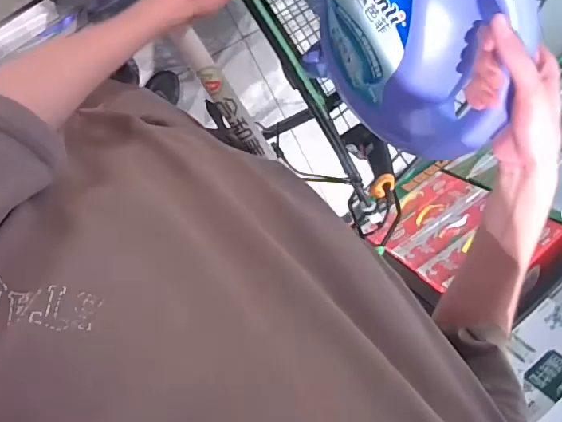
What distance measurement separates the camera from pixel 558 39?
1.674m

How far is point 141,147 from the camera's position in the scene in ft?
1.303

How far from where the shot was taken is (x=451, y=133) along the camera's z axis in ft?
1.283

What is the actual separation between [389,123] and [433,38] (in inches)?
3.82

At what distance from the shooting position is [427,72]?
0.387 metres

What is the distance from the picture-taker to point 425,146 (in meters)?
0.425

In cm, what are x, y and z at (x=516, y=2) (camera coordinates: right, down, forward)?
(17.2, -13.9, 29.8)

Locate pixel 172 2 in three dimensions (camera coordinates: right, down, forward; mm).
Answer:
(-98, -190, 414)

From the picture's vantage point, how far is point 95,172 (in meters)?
0.339

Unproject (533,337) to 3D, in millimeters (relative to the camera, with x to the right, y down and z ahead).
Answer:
(520, 272, 893)

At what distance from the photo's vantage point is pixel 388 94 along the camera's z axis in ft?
1.392

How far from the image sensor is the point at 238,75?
144.8 cm

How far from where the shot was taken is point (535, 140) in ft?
1.050
